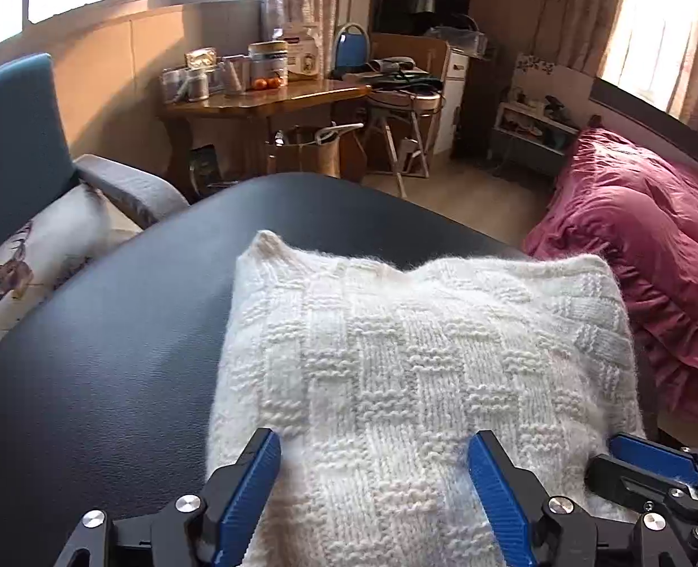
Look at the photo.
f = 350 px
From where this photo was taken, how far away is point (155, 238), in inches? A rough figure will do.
14 inches

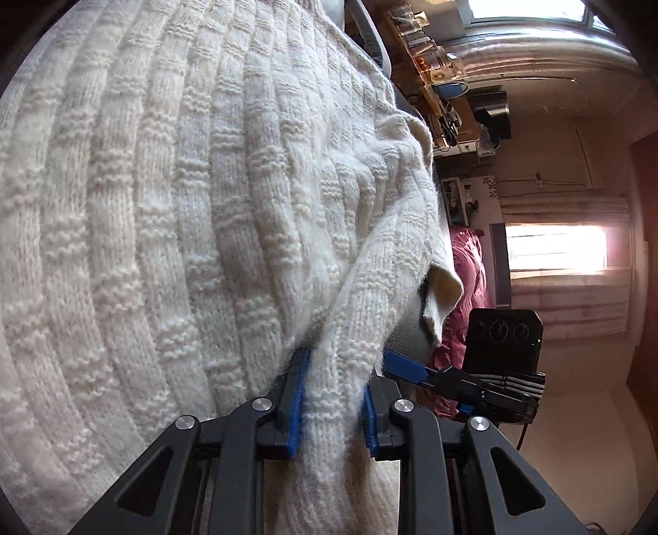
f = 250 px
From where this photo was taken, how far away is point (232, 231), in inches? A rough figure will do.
4 inches

